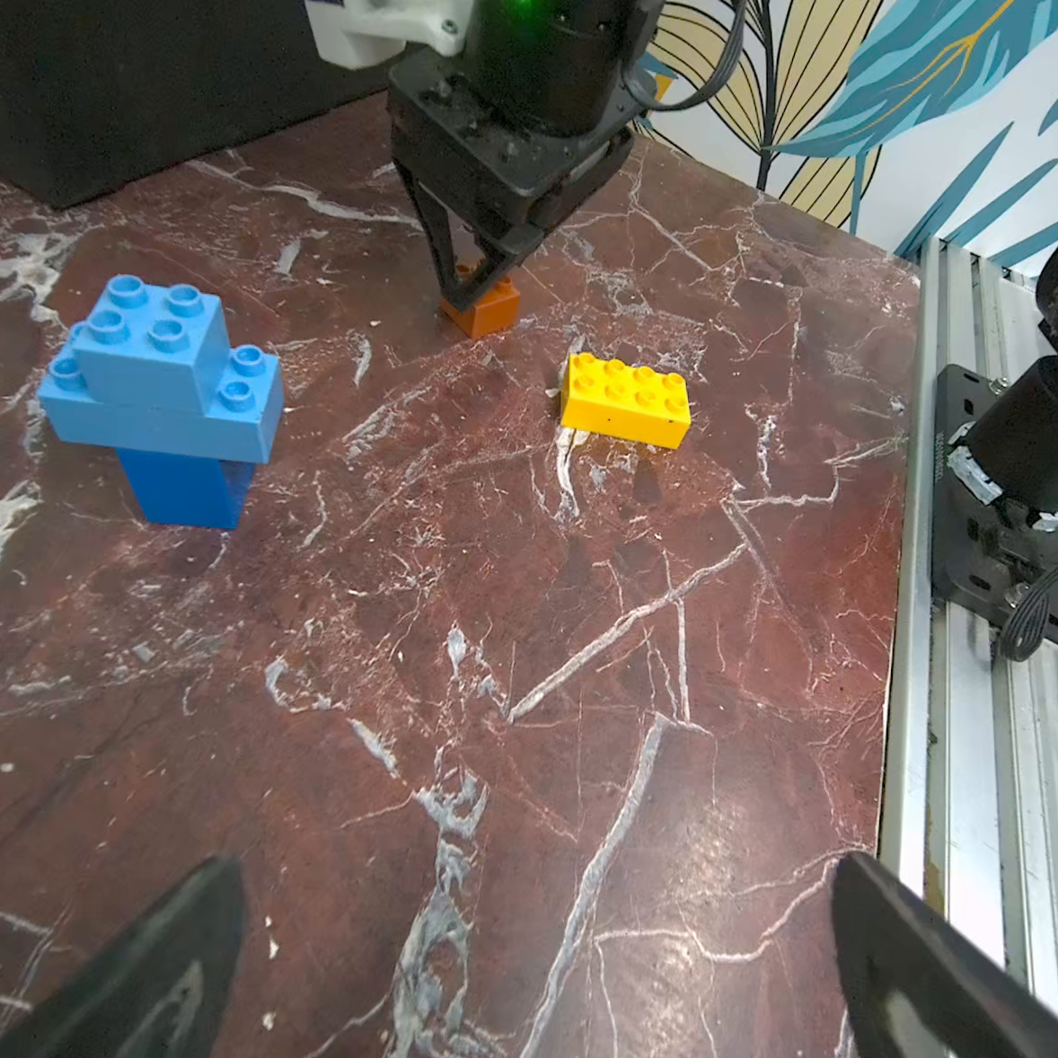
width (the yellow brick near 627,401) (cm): 3.6
